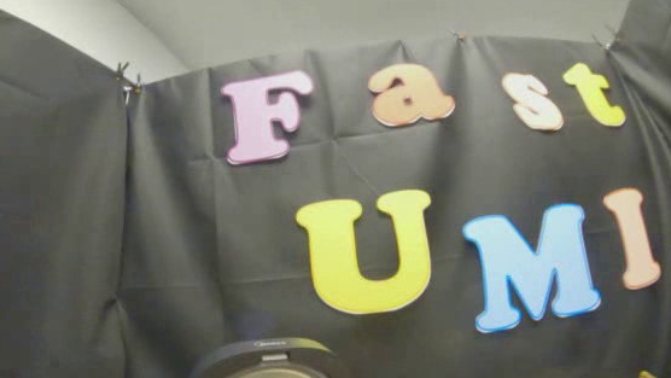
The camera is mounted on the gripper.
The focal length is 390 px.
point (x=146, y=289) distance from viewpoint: 992 millimetres.
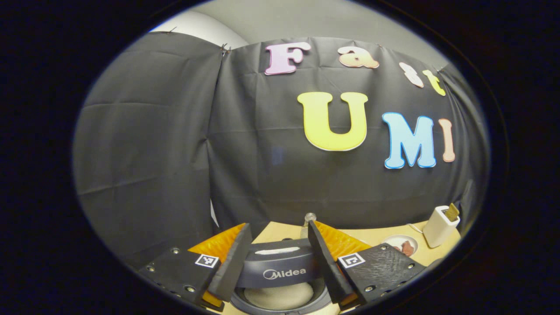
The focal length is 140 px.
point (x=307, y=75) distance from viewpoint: 663 millimetres.
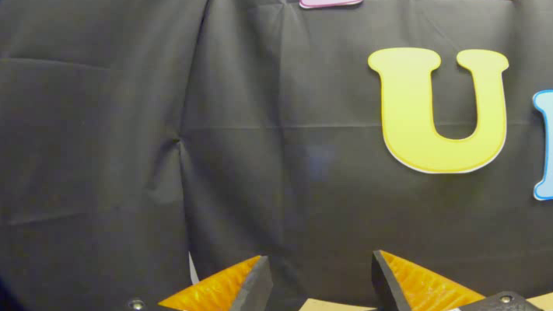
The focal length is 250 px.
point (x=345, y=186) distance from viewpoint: 559 millimetres.
